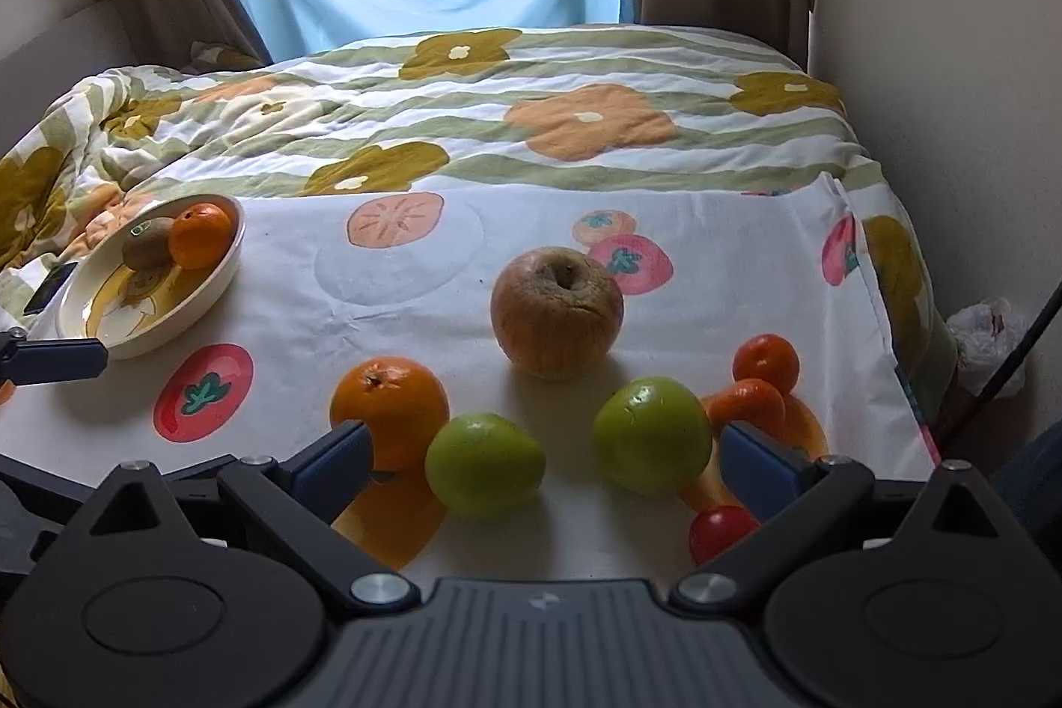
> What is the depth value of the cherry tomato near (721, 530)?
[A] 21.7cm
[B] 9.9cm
[A]
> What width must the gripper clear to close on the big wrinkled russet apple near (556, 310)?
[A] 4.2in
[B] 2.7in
[B]
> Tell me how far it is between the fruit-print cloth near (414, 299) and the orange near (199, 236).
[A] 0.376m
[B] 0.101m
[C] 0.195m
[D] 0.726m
[C]
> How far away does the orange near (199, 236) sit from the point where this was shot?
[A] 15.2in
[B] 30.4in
[A]
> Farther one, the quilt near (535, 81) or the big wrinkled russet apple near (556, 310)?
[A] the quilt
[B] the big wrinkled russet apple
[A]
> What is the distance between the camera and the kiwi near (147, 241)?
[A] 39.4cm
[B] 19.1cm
[A]
